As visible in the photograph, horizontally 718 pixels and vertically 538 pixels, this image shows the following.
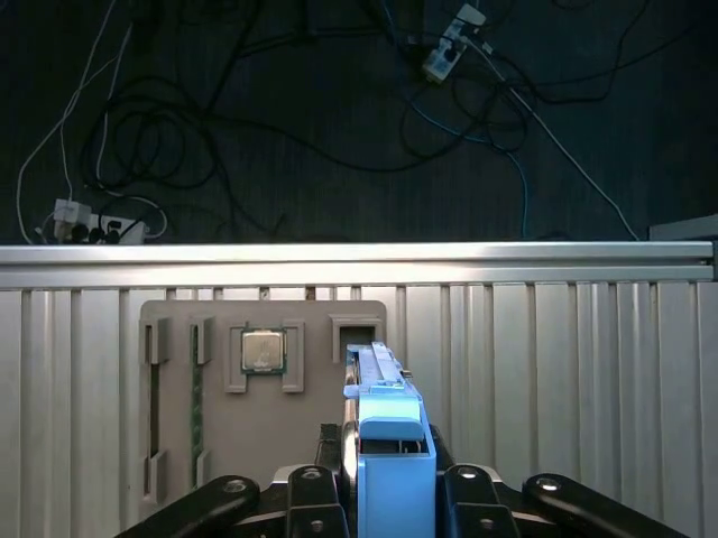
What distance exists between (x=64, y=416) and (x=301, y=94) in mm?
1054

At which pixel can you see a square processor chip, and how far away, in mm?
[264, 351], 362 mm

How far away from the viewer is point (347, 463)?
0.12 meters

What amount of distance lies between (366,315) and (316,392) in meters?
0.08

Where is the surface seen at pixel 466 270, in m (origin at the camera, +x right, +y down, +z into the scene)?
(0.096, -0.003, 0.398)

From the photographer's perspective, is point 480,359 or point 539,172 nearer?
point 480,359

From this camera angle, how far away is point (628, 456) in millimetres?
400

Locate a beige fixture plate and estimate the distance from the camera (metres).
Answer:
(320, 382), 0.375 metres

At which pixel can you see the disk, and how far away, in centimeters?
(384, 430), 12.2 centimeters

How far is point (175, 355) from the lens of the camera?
1.208 ft

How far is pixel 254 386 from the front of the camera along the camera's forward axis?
1.218ft

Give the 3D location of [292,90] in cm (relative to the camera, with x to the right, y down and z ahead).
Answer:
(-18.3, -50.7, 121.8)

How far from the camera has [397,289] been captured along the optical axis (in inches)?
15.57

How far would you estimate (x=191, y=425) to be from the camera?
350 millimetres

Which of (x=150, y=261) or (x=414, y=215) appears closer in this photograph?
(x=150, y=261)

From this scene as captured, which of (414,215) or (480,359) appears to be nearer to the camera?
(480,359)

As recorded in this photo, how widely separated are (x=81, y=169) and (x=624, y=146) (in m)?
1.52

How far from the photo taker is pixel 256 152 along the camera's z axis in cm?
120.7

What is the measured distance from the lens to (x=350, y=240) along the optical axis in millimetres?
1216

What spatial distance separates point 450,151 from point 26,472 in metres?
1.15
